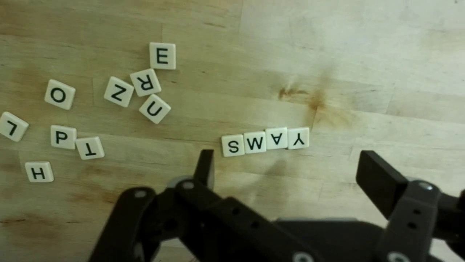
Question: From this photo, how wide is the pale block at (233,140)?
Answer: Approximately 0.7 in

